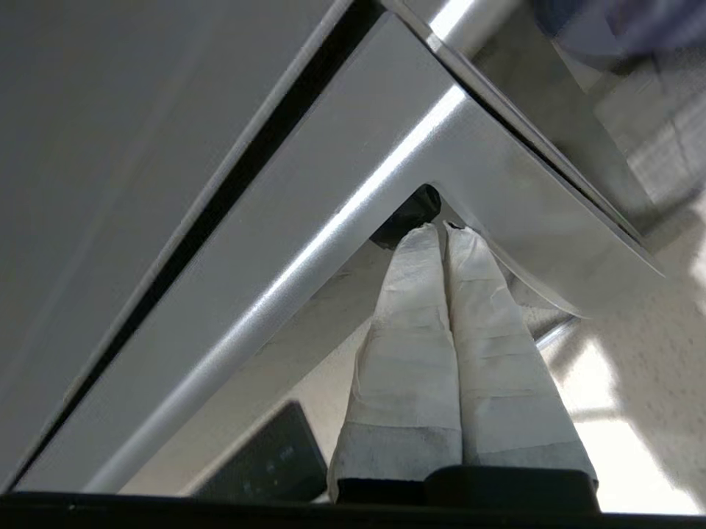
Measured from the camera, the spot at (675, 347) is 288 millimetres away.
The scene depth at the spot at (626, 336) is 308 millimetres.
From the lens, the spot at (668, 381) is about 288 millimetres away.
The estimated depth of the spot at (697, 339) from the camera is 281 millimetres.
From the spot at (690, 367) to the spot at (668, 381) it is 16 millimetres.
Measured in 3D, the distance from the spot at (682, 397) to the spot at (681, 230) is 109 millimetres.
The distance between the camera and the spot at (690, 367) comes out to 281 millimetres.
